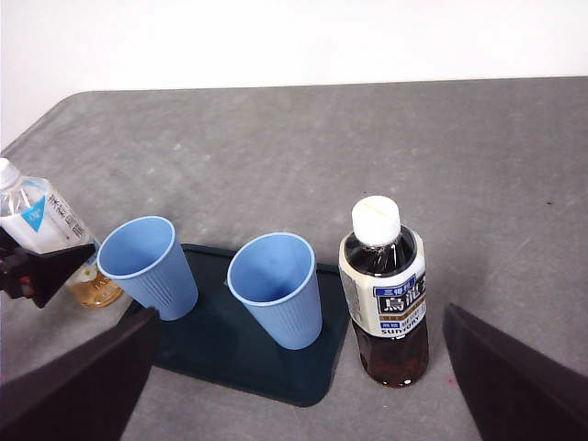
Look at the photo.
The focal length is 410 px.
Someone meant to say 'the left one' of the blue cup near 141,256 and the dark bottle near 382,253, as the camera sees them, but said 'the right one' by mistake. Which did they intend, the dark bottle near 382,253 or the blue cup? the blue cup
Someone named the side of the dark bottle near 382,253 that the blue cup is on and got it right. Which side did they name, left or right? left
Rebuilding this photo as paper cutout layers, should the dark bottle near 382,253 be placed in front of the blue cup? yes
